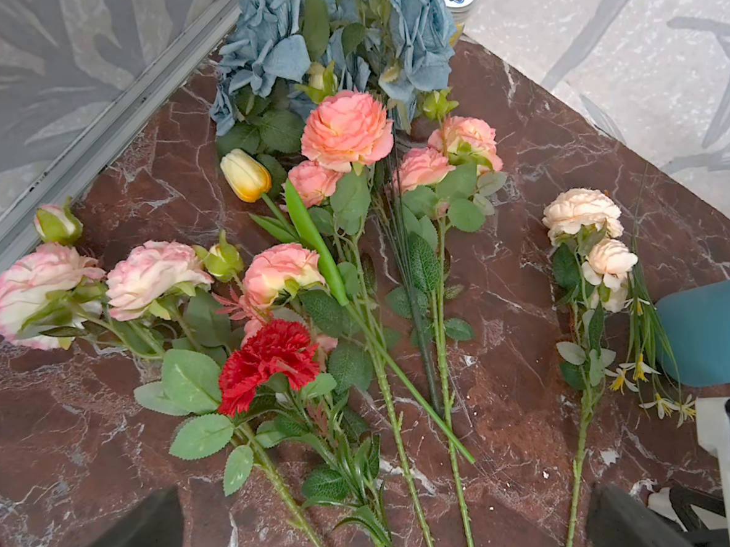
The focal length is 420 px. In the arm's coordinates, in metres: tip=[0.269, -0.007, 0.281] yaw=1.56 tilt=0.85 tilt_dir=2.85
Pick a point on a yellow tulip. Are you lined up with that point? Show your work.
Yellow tulip: at (249, 177)
Spot straight below the gripper: (285, 451)
Offset right in the picture ~ -0.048 m
Offset up in the picture ~ 0.207 m
Picture right, in the arm's axes = (cos(yaw), sin(yaw)) = (cos(1.56), sin(1.56)) = (0.011, 1.000)
Picture up, in the arm's axes = (-sin(yaw), cos(yaw)) = (-1.000, 0.011)
Move = offset right * picture right + offset up * picture up = -0.048 * (0.011, 1.000) + 0.207 * (-1.000, 0.011) = (-0.208, -0.046) m
New position = tip + move = (0.269, -0.007) + (-0.208, -0.046) = (0.061, -0.053) m
Length of the move = sqrt((-0.208)**2 + (-0.046)**2) = 0.213 m
Lined up (within 0.02 m)? 0.213 >= 0.02, so no
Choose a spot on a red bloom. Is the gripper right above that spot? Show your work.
Red bloom: at (282, 349)
Spot straight below the gripper: (285, 451)
Offset right in the picture ~ -0.014 m
Offset up in the picture ~ 0.063 m
Picture right, in the arm's axes = (cos(yaw), sin(yaw)) = (cos(1.56), sin(1.56)) = (0.011, 1.000)
Picture up, in the arm's axes = (-sin(yaw), cos(yaw)) = (-1.000, 0.011)
Move = offset right * picture right + offset up * picture up = -0.014 * (0.011, 1.000) + 0.063 * (-1.000, 0.011) = (-0.063, -0.013) m
New position = tip + move = (0.269, -0.007) + (-0.063, -0.013) = (0.206, -0.020) m
Length of the move = sqrt((-0.063)**2 + (-0.013)**2) = 0.064 m
Lined up (within 0.02 m)? 0.064 >= 0.02, so no
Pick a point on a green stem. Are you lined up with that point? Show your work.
Green stem: at (303, 525)
Spot straight below the gripper: (285, 451)
Offset right in the picture ~ 0.015 m
Offset up in the picture ~ -0.048 m
Picture right, in the arm's axes = (cos(yaw), sin(yaw)) = (cos(1.56), sin(1.56)) = (0.011, 1.000)
Picture up, in the arm's axes = (-sin(yaw), cos(yaw)) = (-1.000, 0.011)
Move = offset right * picture right + offset up * picture up = 0.015 * (0.011, 1.000) + (-0.048) * (-1.000, 0.011) = (0.048, 0.014) m
New position = tip + move = (0.269, -0.007) + (0.048, 0.014) = (0.317, 0.007) m
Length of the move = sqrt(0.048**2 + 0.014**2) = 0.050 m
Lined up (within 0.02 m)? 0.050 >= 0.02, so no
